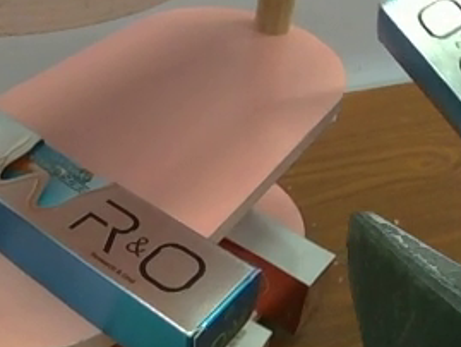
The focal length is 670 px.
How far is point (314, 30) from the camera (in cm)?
82.9
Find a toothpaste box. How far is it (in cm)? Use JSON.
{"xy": [172, 296], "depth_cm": 26.6}
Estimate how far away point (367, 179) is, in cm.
71.7
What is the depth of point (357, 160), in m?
0.743
